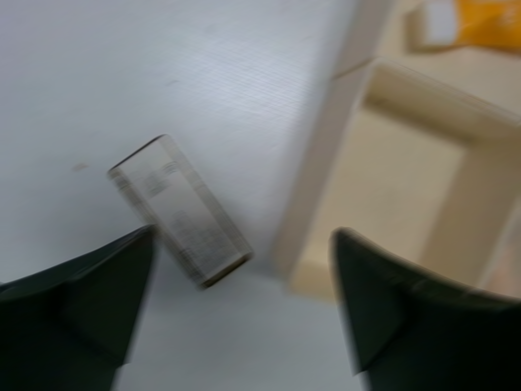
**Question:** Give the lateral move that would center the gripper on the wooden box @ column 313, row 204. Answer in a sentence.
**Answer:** The arm's lateral step to align the jaws with the wooden box @ column 313, row 204 is 4.7 centimeters to the right.

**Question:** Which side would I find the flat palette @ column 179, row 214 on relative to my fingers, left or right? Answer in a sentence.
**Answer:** In the photo, the flat palette @ column 179, row 214 is found to the left of the gripper.

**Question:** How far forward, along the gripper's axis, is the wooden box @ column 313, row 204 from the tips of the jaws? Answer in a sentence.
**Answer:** The gripper's remaining advance to be level with the wooden box @ column 313, row 204 is 5.8 centimeters.

